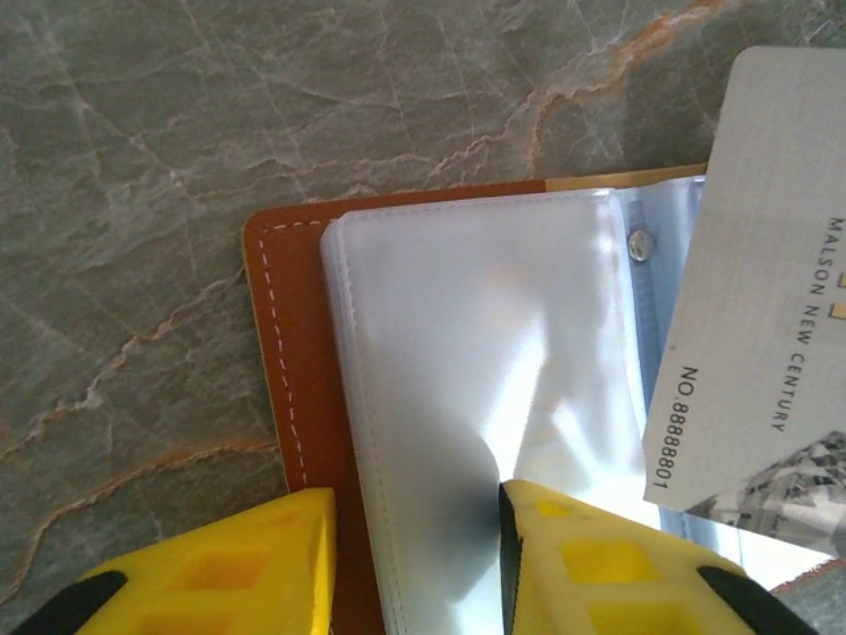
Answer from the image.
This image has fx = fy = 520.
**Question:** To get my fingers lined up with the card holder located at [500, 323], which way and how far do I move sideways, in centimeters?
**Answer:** 1.4 cm right.

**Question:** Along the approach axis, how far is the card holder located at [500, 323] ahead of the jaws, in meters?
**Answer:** About 0.015 m.

